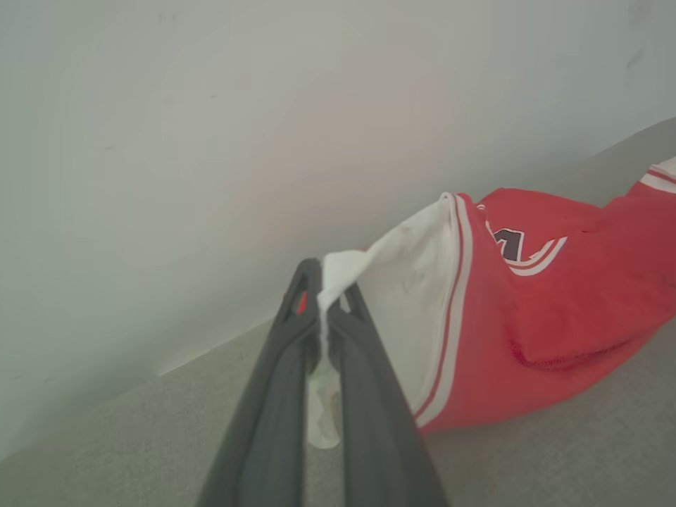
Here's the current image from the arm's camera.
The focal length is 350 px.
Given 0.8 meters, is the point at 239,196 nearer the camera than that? Yes.
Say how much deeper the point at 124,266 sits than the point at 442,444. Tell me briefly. by 0.206 meters
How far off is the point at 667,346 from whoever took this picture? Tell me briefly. I'd estimate 0.246 meters.
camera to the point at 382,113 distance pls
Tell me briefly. I'd estimate 0.425 meters.
